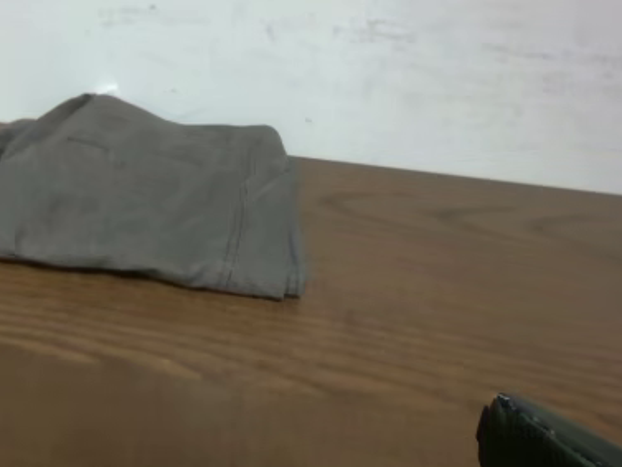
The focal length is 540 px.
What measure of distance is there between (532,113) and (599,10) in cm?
10.6

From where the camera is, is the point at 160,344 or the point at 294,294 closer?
the point at 160,344

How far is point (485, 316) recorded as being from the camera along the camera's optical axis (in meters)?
0.417

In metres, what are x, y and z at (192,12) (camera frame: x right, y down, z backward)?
(-0.119, -0.221, -0.522)

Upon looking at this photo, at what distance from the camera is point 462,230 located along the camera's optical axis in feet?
1.722

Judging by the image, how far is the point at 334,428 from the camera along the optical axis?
0.303m

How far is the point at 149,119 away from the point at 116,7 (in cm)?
11.6

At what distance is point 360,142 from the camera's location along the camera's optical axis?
1.979 feet

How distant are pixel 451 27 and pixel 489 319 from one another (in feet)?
0.965

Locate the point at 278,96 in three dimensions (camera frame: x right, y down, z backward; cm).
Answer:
(-3.7, -14.5, -57.1)

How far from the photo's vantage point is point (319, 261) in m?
0.441

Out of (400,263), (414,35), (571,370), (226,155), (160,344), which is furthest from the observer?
(414,35)

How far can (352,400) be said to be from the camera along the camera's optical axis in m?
0.323

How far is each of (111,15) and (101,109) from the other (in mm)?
98

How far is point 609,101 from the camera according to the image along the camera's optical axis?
594mm

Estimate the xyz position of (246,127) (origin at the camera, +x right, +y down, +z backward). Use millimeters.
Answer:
(-69, -111, -561)

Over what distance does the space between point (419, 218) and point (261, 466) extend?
316 millimetres

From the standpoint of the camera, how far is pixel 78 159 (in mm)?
433

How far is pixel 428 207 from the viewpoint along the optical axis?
0.554m

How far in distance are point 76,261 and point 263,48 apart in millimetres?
302

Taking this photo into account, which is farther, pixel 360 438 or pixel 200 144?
pixel 200 144

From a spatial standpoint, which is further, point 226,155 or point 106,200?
point 226,155

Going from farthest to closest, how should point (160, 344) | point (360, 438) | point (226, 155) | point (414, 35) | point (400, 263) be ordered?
1. point (414, 35)
2. point (226, 155)
3. point (400, 263)
4. point (160, 344)
5. point (360, 438)
